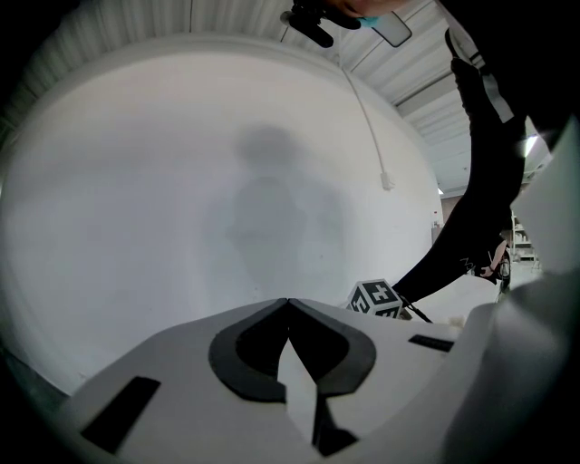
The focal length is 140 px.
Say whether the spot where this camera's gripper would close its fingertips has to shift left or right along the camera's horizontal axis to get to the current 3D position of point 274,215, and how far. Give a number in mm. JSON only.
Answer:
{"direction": "left", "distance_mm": 49}

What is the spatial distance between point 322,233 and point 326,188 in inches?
7.10

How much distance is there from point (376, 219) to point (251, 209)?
0.603m

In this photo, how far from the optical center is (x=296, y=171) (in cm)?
46.2

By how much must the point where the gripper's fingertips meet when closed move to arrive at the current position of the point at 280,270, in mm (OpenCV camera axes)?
(-29, 66, 315)

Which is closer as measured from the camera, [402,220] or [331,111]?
[331,111]

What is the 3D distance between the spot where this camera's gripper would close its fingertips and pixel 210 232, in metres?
0.334

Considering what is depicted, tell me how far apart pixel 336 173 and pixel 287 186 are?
0.244 meters

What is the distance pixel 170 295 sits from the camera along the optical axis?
299mm

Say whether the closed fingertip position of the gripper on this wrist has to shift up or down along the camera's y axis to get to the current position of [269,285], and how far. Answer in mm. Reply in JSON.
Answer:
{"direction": "down", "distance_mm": 112}

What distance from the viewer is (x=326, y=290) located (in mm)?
487

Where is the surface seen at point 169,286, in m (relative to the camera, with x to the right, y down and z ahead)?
(-0.330, 0.152, 0.300)

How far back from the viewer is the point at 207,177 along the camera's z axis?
353 millimetres

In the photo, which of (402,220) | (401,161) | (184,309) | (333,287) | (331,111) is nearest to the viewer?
(184,309)

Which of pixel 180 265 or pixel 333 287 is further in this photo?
pixel 333 287

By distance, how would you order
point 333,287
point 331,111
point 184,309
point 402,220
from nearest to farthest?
point 184,309
point 333,287
point 331,111
point 402,220

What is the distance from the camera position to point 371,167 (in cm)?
63.7

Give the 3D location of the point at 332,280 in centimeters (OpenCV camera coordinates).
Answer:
(17.3, 18.3, 49.8)

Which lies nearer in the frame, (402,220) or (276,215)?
(276,215)

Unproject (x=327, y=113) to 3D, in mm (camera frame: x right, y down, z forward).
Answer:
(204, -604, 546)

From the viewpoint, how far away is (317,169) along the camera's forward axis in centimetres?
49.6

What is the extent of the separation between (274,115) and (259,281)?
612 mm

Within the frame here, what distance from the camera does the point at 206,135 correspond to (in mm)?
348

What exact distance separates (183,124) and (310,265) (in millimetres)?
656

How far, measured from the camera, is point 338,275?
1.674ft

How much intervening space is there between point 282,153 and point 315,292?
513 millimetres

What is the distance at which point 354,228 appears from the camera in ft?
1.820
